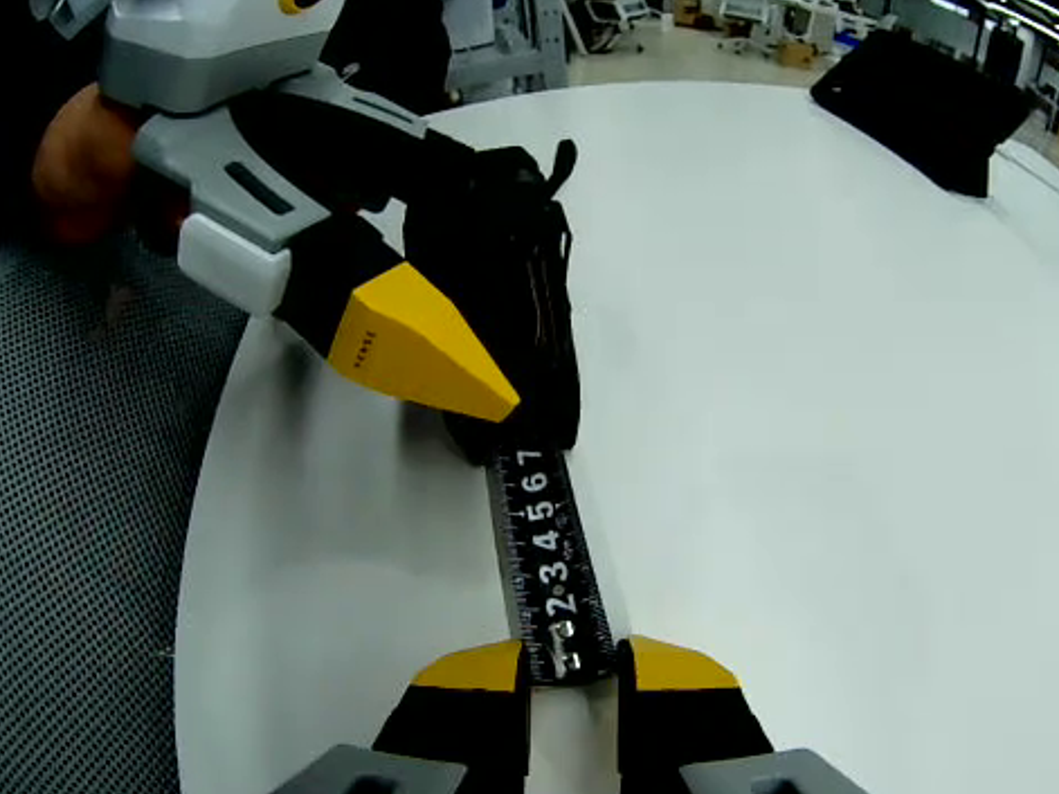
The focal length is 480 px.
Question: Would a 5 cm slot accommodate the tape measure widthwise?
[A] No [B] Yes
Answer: [B] Yes

